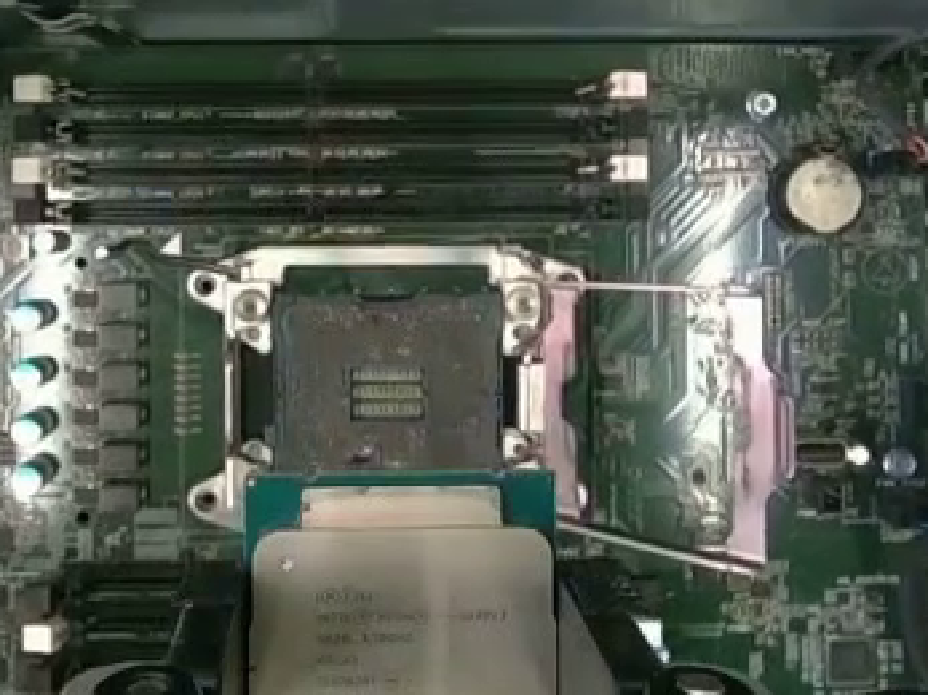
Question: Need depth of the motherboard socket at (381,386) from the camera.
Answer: Approx. 0.27 m.

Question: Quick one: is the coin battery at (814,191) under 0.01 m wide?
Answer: No.

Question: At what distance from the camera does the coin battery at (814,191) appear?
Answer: Approx. 0.27 m.

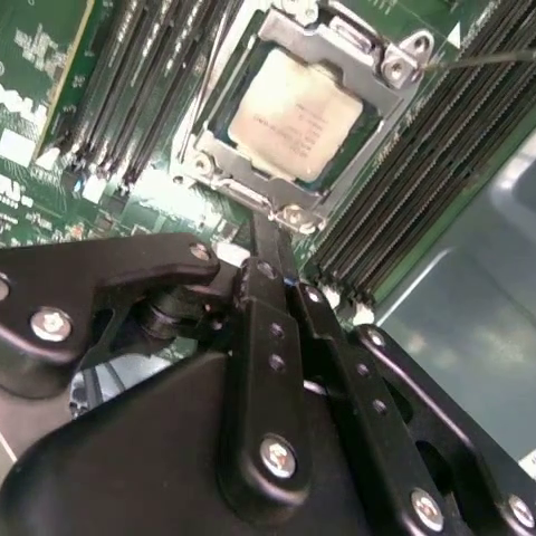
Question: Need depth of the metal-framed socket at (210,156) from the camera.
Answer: Approx. 0.19 m.

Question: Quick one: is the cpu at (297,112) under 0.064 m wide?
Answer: Yes.

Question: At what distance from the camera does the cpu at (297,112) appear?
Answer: Approx. 0.17 m.

